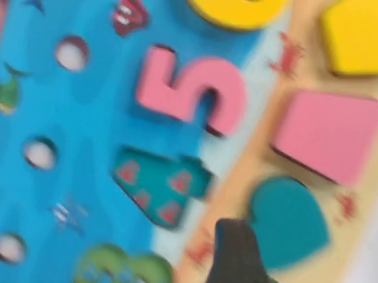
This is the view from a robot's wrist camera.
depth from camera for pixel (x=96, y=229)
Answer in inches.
It's roughly 7.7 in from the lens.
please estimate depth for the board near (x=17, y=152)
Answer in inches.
It's 7.4 in away.
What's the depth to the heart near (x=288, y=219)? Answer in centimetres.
It's about 19.3 cm away.
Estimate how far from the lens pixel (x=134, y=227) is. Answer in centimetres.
It's 19.6 cm away.
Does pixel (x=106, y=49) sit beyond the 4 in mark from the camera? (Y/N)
Y
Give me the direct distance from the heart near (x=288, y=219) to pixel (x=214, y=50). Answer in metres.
0.066 m or so.
